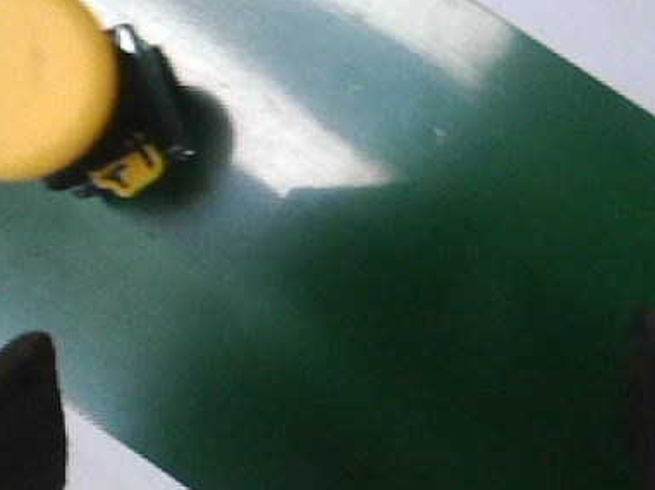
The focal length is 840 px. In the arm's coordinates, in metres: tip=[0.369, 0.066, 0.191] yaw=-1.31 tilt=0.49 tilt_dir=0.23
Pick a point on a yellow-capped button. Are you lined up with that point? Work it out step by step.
Yellow-capped button: at (6, 66)
Spot straight below the gripper: (346, 331)
Gap right in the picture: about -0.058 m
Gap up in the picture: about 0.051 m
Picture right, in the arm's axes = (cos(yaw), sin(yaw)) = (cos(-1.31), sin(-1.31)) = (0.258, -0.966)
Picture up, in the arm's axes = (-sin(yaw), cos(yaw)) = (0.966, 0.258)
Move = gap right * picture right + gap up * picture up = -0.058 * (0.258, -0.966) + 0.051 * (0.966, 0.258) = (0.034, 0.069) m
New position = tip + move = (0.369, 0.066) + (0.034, 0.069) = (0.403, 0.135) m
Distance to move = sqrt(0.034^2 + 0.069^2) = 0.077 m
Lined up (within 0.02 m)? 0.077 >= 0.02, so no
